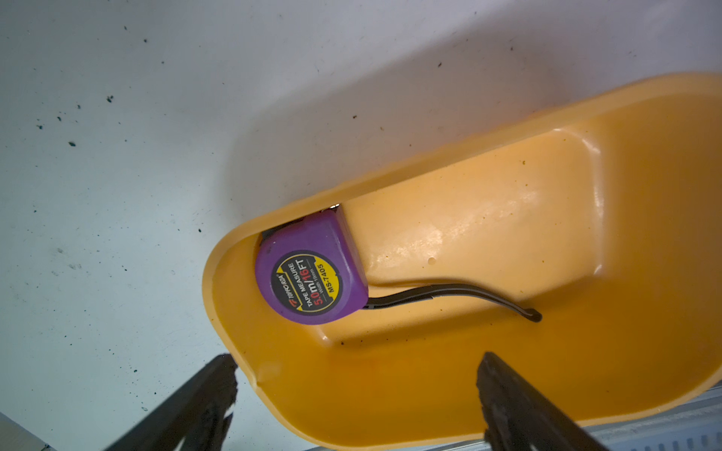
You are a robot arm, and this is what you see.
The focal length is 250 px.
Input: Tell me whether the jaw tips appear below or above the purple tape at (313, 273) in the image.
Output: below
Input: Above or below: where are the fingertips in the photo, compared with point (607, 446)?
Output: above
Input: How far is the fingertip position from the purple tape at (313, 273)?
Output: ~7.4 cm
